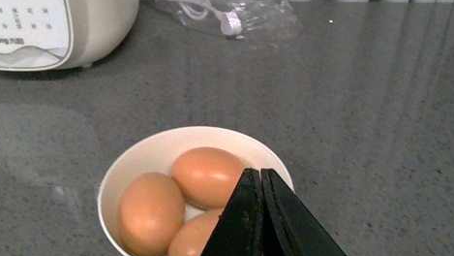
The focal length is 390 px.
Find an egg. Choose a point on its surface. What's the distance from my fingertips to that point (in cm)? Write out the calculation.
Where the fingertips would meet: at (248, 179), depth ~ 10.0 cm
Egg: at (152, 207), depth ~ 22.7 cm
Forward = object depth - fingertip depth = 22.7 - 10.0 = 12.7 cm
Right of the fingertips ~ -4.7 cm
Down from the fingertips ~ 4.5 cm
Total distance = sqrt(forward**2 + right**2 + down**2) = sqrt(12.7**2 + (-4.7)**2 + 4.5**2) = 14.3 cm
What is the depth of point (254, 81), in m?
0.430
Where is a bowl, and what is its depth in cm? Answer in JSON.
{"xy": [154, 153], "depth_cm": 27.0}
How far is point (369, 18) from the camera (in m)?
0.588
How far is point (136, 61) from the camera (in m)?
0.473
